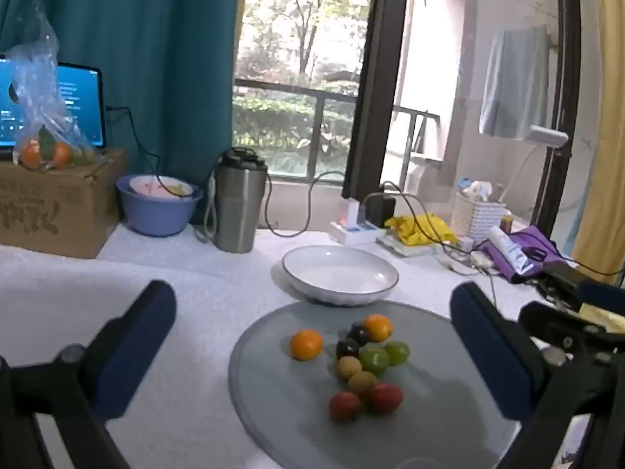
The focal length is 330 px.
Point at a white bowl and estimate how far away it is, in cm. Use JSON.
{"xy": [340, 275], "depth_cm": 51.4}
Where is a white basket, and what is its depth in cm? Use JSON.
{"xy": [472, 219], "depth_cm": 67.1}
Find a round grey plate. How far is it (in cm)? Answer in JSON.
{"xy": [448, 429], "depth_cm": 22.5}
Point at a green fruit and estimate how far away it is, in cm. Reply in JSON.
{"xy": [373, 358], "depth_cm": 29.8}
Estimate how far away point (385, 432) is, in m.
0.225
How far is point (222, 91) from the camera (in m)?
0.543
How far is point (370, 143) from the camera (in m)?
0.759
